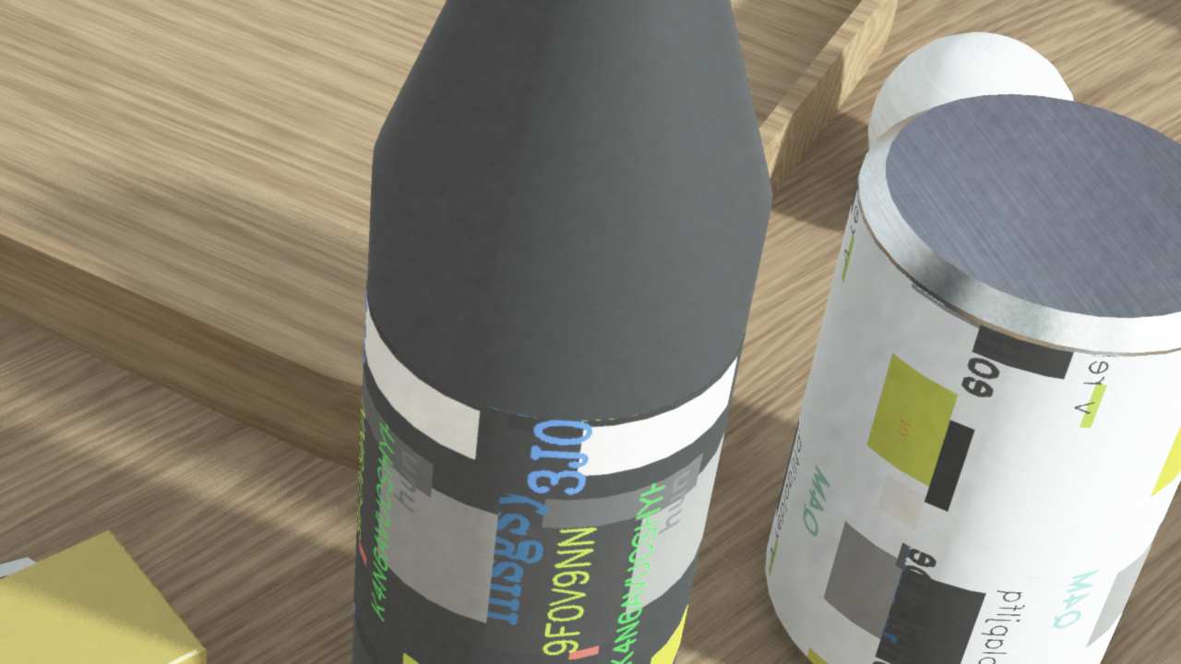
Estimate the camera's range to the surface at (x=1082, y=451). Report lengths in mm. A rough figure will do.
334
which one closer to camera, the surface at (x=884, y=106) or the surface at (x=861, y=199)?
surface at (x=861, y=199)
At what distance from the camera does the surface at (x=285, y=289) appear in mm? A rough figure will do.
467
Depth to the surface at (x=95, y=364), please. Report lengths in mm. A rough figure will do.
444
I'd like the distance from the camera to the surface at (x=494, y=563). Report lengths in mm. A rough figure will do.
300
I need the actual distance from the surface at (x=285, y=289) to the surface at (x=861, y=199), not the on-screen one. Report lengths in mm. A rough figure will do.
174
